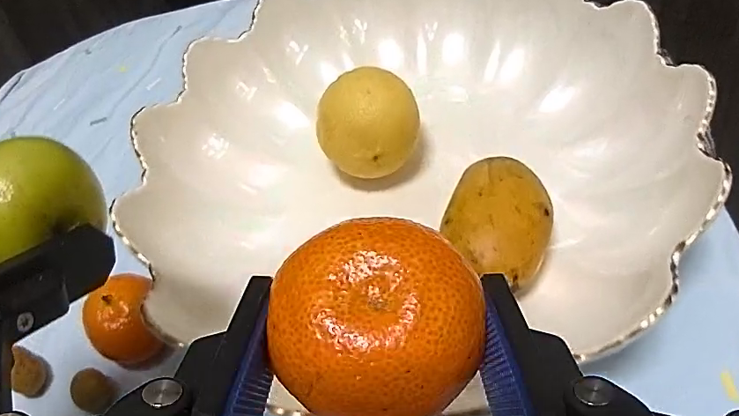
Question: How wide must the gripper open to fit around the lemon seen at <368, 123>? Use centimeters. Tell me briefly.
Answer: The width of the lemon seen at <368, 123> is 5.2 centimeters.

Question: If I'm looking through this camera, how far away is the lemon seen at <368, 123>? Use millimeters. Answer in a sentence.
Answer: The lemon seen at <368, 123> has a depth from the camera of 257 millimeters.

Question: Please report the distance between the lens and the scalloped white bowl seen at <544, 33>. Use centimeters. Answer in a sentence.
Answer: The scalloped white bowl seen at <544, 33> sits 30.7 centimeters from the camera.

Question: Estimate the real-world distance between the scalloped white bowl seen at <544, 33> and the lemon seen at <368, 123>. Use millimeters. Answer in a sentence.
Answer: As the crow flies, the scalloped white bowl seen at <544, 33> to the lemon seen at <368, 123> is 128 millimeters.

